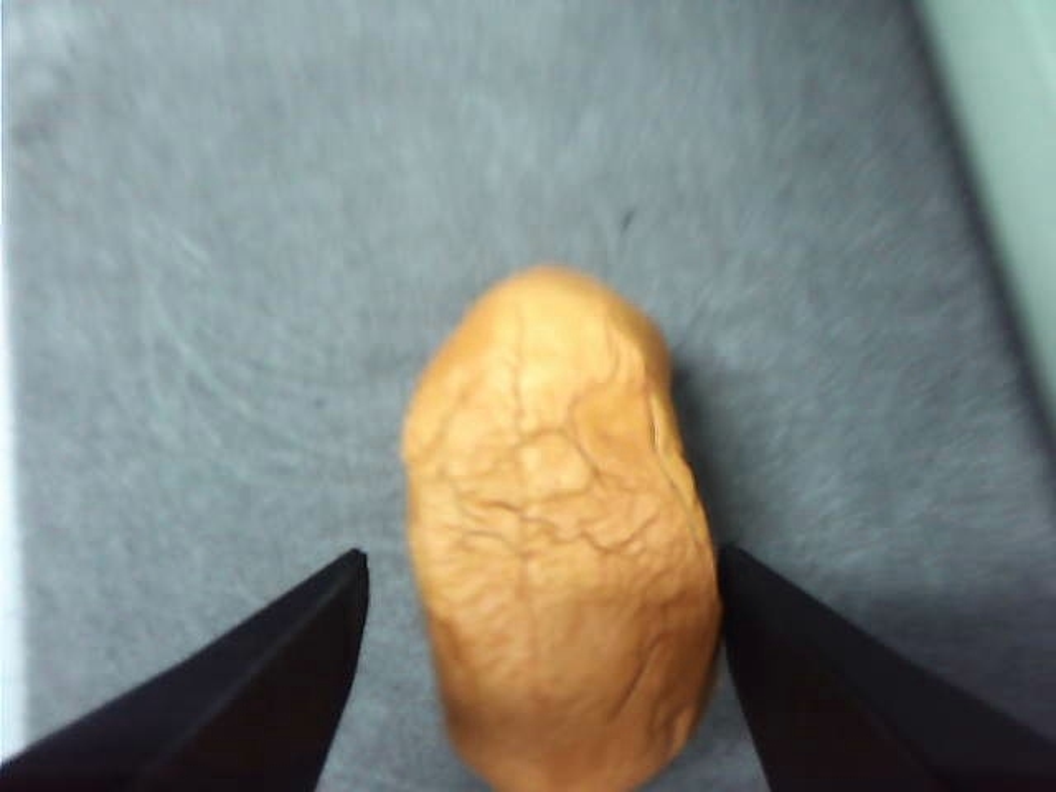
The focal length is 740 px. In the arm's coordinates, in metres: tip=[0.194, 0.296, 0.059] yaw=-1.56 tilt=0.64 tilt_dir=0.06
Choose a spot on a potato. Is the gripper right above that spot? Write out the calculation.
Potato: pixel (561, 528)
Going straight down, the gripper lands at: (547, 572)
Error right in the picture ≈ 0.002 m
Error up in the picture ≈ 0.006 m
Picture right, in the arm's axes = (cos(yaw), sin(yaw)) = (cos(-1.56), sin(-1.56)) = (0.011, -1.000)
Picture up, in the arm's axes = (-sin(yaw), cos(yaw)) = (1.000, 0.011)
Move = error right × picture right + error up × picture up = 0.002 × (0.011, -1.000) + 0.006 × (1.000, 0.011) = (0.006, -0.002) m
New position = tip + move = (0.194, 0.296) + (0.006, -0.002) = (0.200, 0.294) m
Distance to move = √(0.006² + (-0.002)²) = 0.006 m
Lined up (within 0.02 m)? 0.006 < 0.02, so yes
